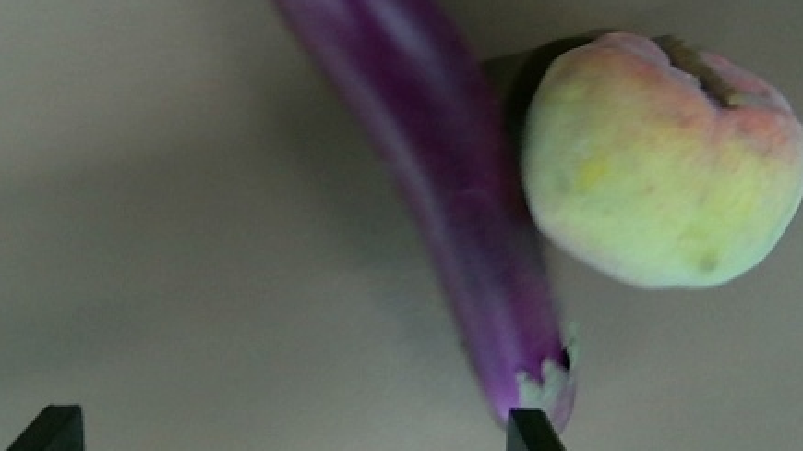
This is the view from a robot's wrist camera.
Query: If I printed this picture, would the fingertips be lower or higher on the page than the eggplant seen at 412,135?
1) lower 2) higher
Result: 1)
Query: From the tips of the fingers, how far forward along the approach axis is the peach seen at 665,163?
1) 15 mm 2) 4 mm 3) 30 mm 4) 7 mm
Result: 3)
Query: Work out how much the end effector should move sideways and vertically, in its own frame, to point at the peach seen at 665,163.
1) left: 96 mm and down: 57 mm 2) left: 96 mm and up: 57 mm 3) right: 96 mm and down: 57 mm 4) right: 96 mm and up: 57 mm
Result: 4)
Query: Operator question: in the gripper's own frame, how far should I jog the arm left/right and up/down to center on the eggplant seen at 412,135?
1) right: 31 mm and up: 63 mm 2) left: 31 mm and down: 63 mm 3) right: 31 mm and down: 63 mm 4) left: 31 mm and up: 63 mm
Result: 1)
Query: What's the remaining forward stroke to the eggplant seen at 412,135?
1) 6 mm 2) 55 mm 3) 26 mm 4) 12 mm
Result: 2)
